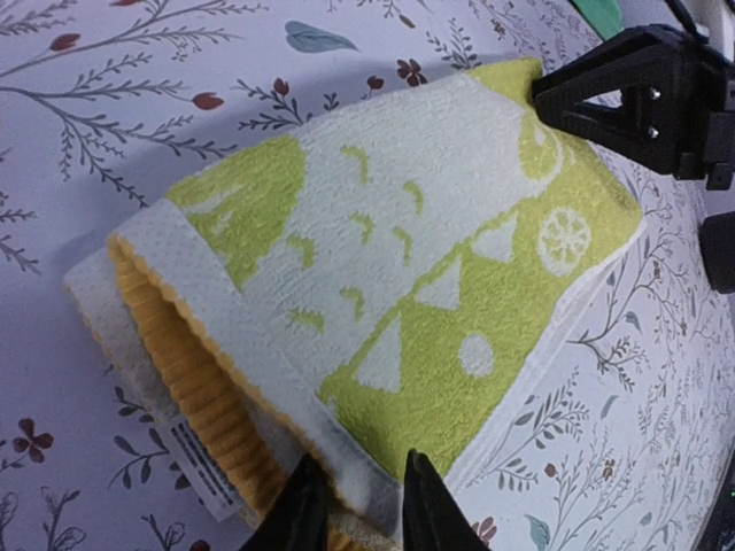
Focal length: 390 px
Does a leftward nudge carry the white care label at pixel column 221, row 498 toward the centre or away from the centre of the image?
away from the centre
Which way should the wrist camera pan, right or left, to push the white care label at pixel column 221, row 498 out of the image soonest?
right
